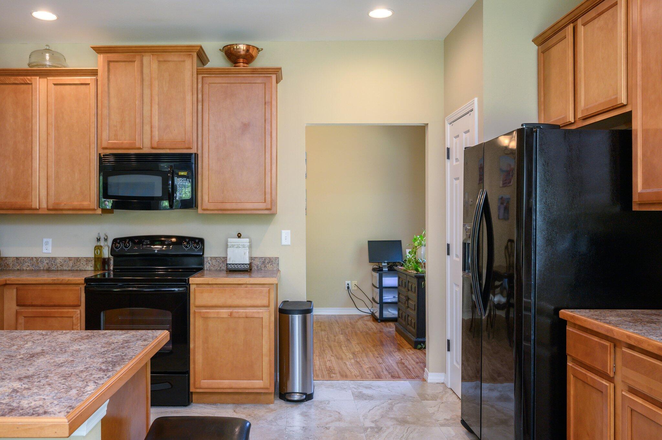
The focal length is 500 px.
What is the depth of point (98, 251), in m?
4.000
